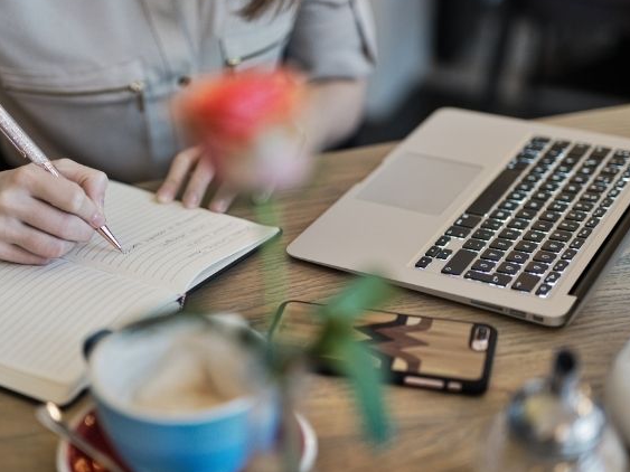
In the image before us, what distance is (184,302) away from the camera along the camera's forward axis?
2.46 feet

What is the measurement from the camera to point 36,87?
1062mm

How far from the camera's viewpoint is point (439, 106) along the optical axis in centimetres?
270

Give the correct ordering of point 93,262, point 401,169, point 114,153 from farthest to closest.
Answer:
point 114,153 → point 401,169 → point 93,262

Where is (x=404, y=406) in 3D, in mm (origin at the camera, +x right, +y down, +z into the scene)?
(59, 113, 641)

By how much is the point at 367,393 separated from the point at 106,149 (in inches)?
30.3

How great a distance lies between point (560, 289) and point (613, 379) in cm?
15

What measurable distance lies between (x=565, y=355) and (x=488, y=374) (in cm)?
16

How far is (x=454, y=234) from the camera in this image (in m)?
0.82

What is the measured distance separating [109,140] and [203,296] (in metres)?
0.42

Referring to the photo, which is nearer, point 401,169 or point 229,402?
point 229,402

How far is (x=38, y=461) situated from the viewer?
1.96 feet

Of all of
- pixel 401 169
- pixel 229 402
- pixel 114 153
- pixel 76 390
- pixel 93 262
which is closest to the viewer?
pixel 229 402

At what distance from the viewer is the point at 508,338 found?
71 centimetres

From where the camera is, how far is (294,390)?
474 millimetres

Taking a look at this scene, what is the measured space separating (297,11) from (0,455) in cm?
73

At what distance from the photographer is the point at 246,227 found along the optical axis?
84 centimetres

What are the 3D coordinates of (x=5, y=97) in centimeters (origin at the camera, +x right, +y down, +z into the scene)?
(-37, -16, 112)

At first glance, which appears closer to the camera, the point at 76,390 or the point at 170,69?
the point at 76,390

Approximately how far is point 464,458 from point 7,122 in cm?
45

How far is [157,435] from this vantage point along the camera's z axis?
490 millimetres

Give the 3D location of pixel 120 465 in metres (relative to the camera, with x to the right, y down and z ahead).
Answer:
(-0.12, 0.14, 0.57)
